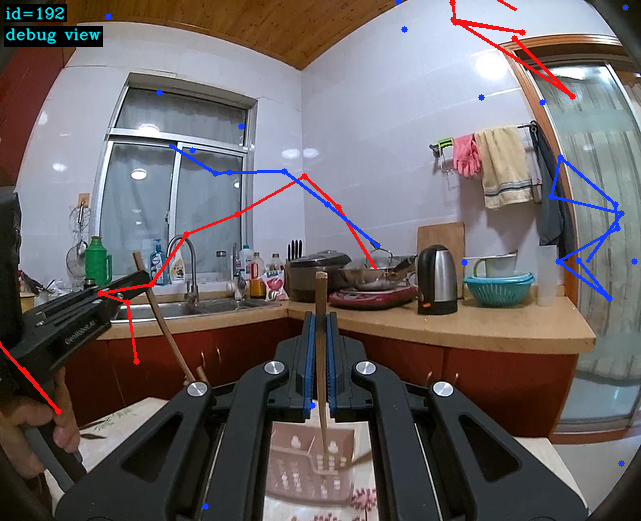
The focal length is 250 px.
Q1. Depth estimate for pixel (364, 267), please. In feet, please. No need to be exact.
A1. I'd say 3 ft.

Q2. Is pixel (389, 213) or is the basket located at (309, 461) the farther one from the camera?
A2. The more distant is pixel (389, 213).

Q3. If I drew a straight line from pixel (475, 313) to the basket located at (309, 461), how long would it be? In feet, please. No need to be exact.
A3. Close to 2 ft.

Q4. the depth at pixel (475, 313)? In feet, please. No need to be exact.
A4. 2 ft.

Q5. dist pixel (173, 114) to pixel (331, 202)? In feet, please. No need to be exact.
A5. Estimated: 5 ft.

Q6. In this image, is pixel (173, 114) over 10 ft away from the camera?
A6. no

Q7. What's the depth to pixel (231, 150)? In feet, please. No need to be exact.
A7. 5 ft.

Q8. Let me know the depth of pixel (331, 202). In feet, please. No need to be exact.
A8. I'd estimate 6 ft.

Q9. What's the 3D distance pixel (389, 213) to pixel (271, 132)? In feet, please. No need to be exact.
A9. Straight line: 4 ft.

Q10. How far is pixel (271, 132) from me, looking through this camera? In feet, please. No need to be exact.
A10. 6 ft, roughly.

